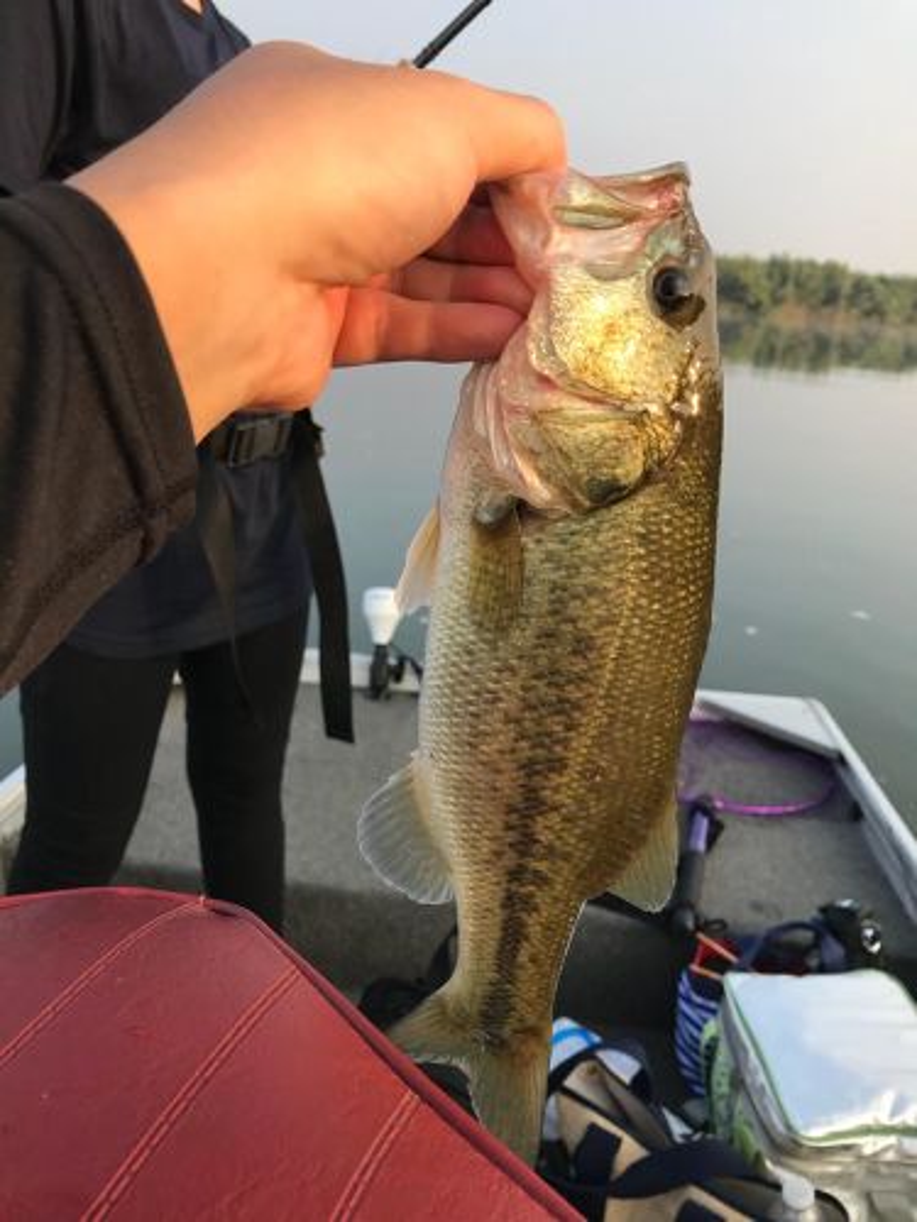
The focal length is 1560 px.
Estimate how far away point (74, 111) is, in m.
0.560
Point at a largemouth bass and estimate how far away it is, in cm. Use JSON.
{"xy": [558, 621], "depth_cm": 50.4}
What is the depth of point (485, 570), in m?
0.502
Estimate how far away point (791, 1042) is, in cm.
67.7
